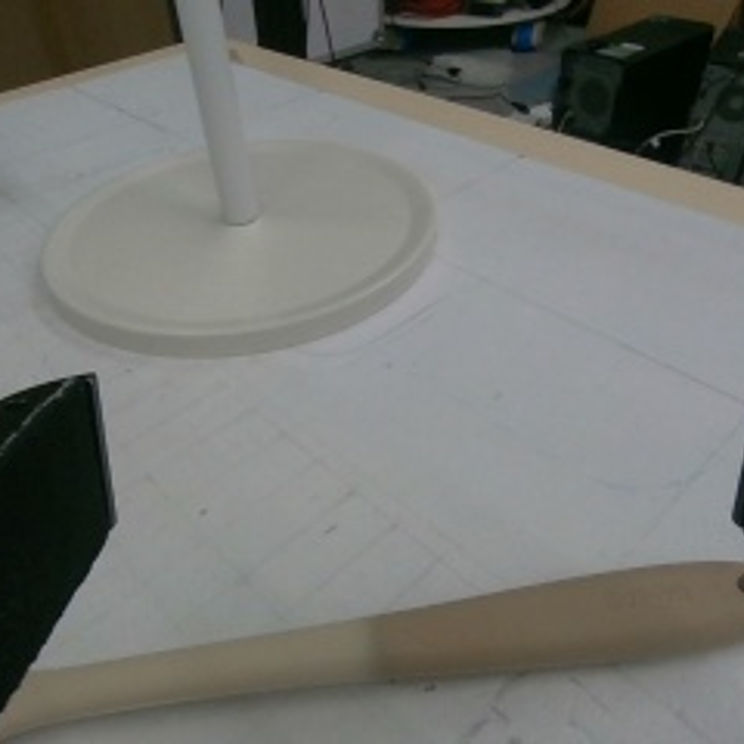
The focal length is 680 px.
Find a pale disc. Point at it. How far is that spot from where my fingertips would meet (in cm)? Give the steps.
Where the fingertips would meet: at (402, 410), depth ~ 11.2 cm
Pale disc: at (178, 286), depth ~ 31.7 cm
Forward = object depth - fingertip depth = 31.7 - 11.2 = 20.5 cm
Right of the fingertips ~ -8.9 cm
Down from the fingertips ~ -4.6 cm
Distance = sqrt(forward**2 + right**2 + down**2) = sqrt(20.5**2 + (-8.9)**2 + (-4.6)**2) = 22.8 cm
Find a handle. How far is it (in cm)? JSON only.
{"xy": [640, 612], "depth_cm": 17.6}
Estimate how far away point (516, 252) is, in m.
0.34
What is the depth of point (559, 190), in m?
0.39
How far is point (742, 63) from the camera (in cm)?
165.5
